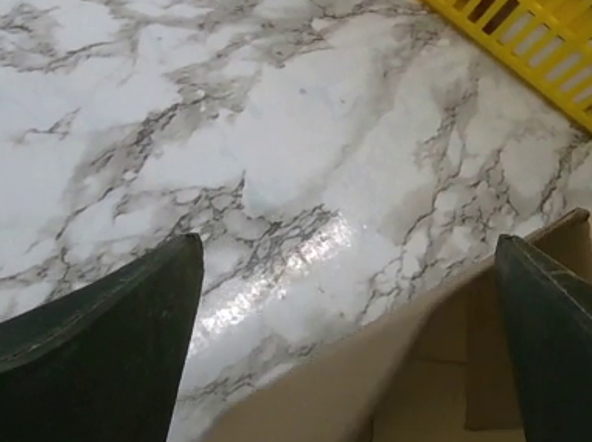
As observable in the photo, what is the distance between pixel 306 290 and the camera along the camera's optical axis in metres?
0.332

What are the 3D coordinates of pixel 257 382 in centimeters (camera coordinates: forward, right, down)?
(30.6, -1.8, 7.8)

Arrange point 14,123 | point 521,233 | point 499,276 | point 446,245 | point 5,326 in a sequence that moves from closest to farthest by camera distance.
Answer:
point 5,326, point 499,276, point 14,123, point 446,245, point 521,233

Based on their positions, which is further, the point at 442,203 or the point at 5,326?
the point at 442,203

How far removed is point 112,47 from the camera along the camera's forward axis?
0.341 meters

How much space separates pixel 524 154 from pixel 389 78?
0.390 ft

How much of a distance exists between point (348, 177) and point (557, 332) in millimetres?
275

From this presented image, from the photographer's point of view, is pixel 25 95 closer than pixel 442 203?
Yes

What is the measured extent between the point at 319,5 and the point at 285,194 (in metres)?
0.150

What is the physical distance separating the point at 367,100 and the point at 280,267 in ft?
0.444

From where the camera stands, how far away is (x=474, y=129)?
42.5 cm

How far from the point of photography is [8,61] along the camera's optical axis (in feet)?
1.040

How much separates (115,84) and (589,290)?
11.36 inches

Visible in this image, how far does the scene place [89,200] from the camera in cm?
30.7

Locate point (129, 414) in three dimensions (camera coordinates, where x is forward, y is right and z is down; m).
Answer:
(0.113, -0.028, 0.034)

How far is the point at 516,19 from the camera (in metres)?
0.413

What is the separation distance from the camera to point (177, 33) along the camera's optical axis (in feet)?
1.182

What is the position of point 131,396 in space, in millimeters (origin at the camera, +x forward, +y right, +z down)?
(113, -28, 30)

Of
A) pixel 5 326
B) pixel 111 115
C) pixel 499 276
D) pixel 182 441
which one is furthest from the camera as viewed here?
pixel 111 115

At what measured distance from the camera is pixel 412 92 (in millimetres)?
415

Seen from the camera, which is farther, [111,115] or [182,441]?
[111,115]

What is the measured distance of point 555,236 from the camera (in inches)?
7.09

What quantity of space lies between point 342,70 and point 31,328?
331 mm
